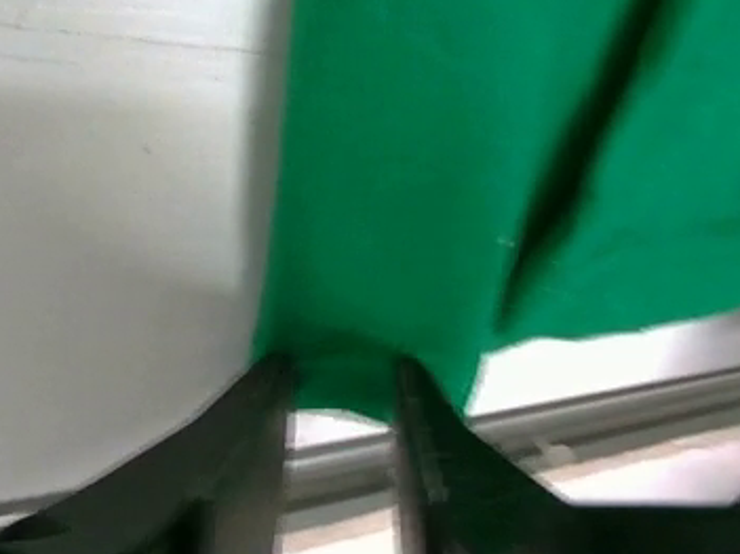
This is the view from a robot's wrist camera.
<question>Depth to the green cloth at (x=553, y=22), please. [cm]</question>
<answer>approx. 12.5 centimetres</answer>
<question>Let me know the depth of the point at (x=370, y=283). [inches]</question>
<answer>approx. 5.6 inches</answer>
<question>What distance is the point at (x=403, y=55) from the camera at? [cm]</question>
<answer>approx. 11.7 centimetres</answer>
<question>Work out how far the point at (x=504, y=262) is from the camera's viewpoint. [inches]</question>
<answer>approx. 5.9 inches</answer>
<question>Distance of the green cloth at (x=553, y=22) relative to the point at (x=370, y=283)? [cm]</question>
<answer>approx. 5.1 centimetres</answer>
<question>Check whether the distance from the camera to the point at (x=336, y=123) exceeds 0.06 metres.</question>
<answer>yes</answer>
